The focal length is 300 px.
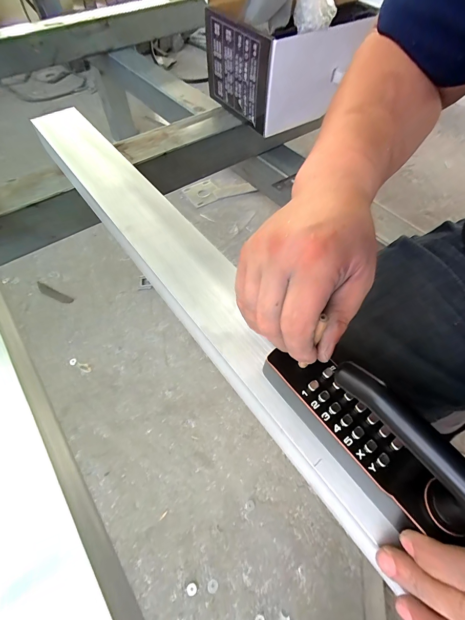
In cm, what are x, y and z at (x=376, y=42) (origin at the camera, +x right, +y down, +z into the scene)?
(12.9, -23.9, 27.2)

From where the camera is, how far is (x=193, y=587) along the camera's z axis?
0.53 metres

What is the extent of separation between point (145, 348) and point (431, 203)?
3.721ft

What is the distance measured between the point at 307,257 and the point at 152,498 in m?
0.63

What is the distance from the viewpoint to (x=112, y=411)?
697 millimetres

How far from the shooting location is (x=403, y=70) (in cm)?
24.9

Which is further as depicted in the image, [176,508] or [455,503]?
[176,508]

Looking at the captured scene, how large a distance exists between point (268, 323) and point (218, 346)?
0.09m

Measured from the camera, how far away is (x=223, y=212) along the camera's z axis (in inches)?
42.88

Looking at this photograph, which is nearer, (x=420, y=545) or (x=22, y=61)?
(x=420, y=545)

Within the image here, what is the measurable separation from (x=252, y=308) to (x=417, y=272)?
0.25 meters

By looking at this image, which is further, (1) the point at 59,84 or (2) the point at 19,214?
(1) the point at 59,84

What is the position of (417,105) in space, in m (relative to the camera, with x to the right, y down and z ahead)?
(0.157, -0.173, 0.258)

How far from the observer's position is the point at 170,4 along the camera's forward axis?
1.06m

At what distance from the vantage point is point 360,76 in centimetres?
27.0

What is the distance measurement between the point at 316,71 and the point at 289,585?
889mm

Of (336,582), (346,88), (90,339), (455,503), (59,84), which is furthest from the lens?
(59,84)

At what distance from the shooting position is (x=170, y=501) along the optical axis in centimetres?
60.2

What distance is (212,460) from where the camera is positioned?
2.119ft

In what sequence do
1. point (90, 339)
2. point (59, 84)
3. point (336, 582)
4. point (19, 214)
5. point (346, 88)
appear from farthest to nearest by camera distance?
point (59, 84), point (90, 339), point (336, 582), point (19, 214), point (346, 88)

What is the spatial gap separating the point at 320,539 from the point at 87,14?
1.48 m

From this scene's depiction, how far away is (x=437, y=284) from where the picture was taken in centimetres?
32.5

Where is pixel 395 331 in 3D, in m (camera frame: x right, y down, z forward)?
(0.177, 0.023, 0.329)
